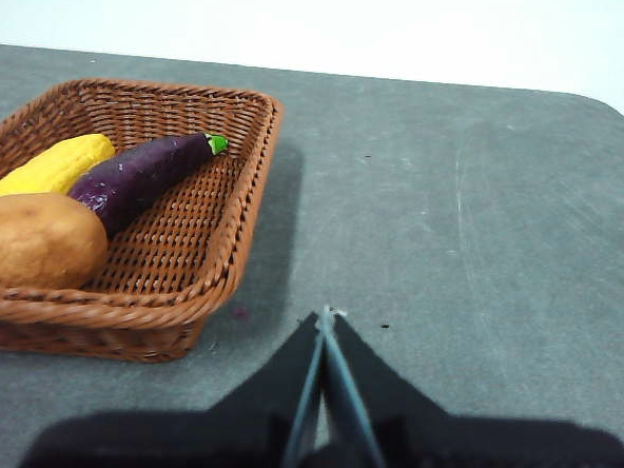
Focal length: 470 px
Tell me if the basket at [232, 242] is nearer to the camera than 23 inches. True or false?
true

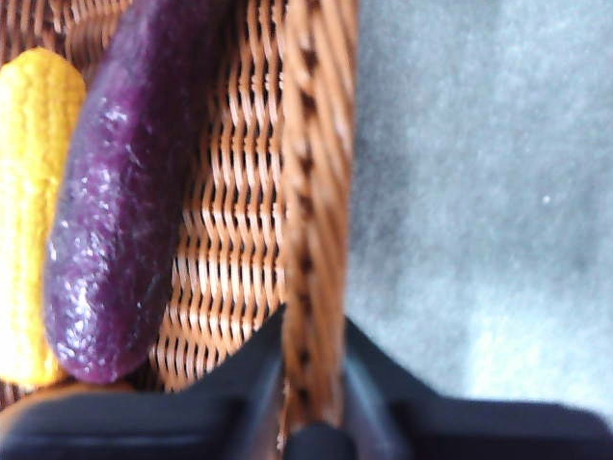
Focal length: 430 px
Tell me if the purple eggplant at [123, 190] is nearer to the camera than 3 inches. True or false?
false

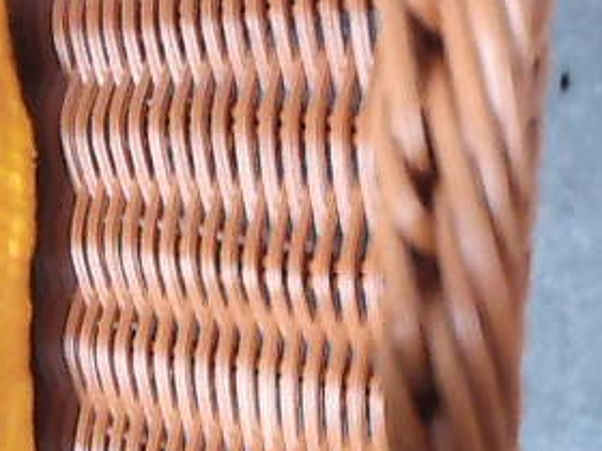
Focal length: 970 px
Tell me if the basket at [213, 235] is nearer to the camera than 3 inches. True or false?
false

